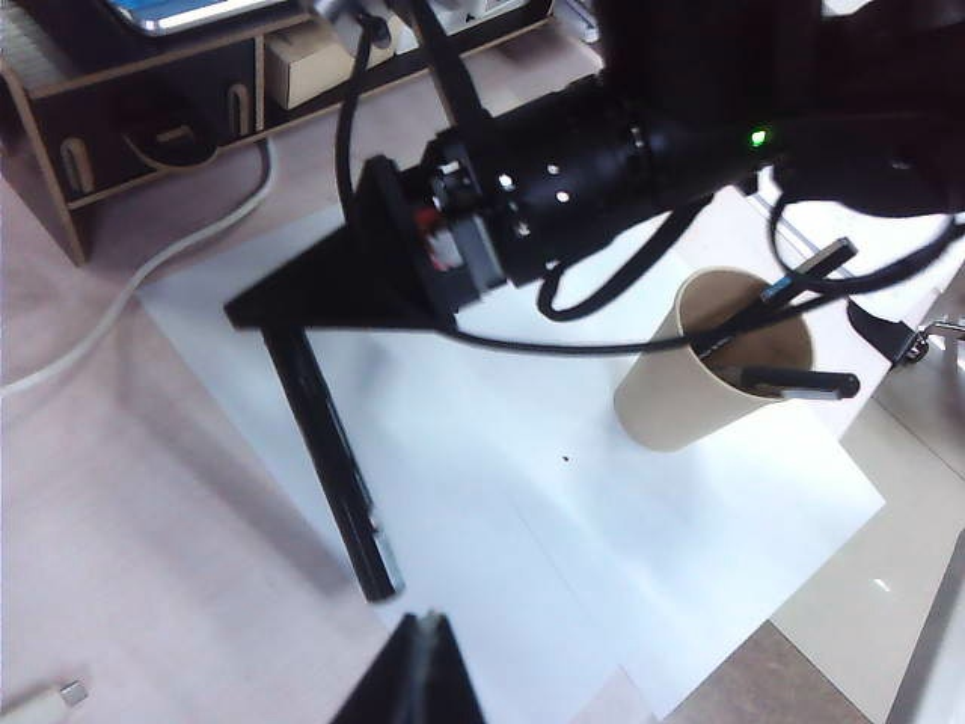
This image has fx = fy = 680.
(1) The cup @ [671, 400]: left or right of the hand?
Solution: Pretty sure it's right.
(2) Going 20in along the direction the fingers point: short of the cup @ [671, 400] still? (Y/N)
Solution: N
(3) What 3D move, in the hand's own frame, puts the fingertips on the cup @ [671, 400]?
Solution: Shift 3.8in to the right, 4.1in down and 9.0in forward.
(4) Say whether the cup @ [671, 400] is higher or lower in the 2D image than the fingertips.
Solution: The cup @ [671, 400] is higher in the 2D image.
